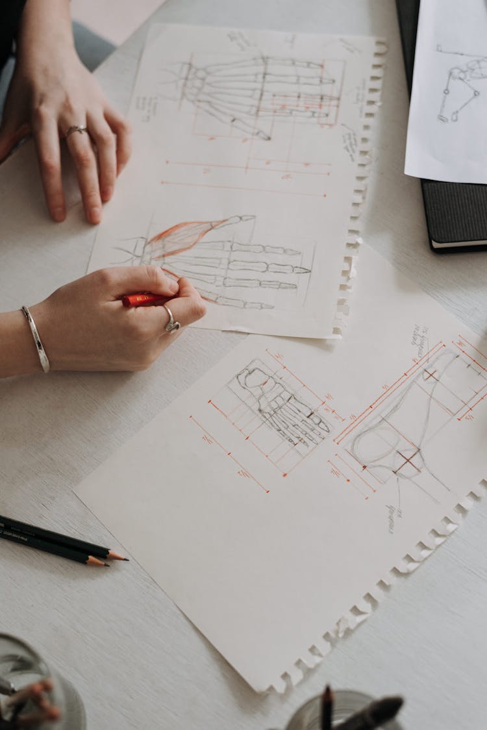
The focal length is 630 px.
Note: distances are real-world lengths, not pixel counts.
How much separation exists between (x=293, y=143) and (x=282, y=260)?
178mm

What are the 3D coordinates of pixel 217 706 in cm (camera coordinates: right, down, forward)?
(-2, 31, 58)

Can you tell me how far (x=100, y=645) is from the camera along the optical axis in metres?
0.61

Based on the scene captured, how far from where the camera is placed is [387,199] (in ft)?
2.57

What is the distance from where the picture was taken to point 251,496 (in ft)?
2.12

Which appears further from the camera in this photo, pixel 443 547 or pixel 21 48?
pixel 21 48

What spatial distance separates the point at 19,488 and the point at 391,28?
774 millimetres

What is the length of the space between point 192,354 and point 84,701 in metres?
0.36

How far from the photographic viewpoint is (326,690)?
43cm

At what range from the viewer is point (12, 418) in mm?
710

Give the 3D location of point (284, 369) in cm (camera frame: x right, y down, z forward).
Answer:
(4, 0, 70)

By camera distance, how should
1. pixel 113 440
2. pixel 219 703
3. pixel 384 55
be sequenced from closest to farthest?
pixel 219 703 → pixel 113 440 → pixel 384 55

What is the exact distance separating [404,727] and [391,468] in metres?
0.23

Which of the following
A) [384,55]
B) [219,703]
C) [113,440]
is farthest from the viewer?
[384,55]

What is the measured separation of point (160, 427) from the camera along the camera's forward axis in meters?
0.69

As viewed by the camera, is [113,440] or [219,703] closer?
[219,703]

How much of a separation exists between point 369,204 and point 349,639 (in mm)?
494

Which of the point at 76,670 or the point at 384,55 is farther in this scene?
the point at 384,55

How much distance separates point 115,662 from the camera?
60cm

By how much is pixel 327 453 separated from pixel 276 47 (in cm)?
58

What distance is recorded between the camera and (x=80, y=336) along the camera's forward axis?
706mm

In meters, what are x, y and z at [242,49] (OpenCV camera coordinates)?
(0.00, -0.44, 0.89)

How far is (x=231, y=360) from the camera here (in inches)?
28.2
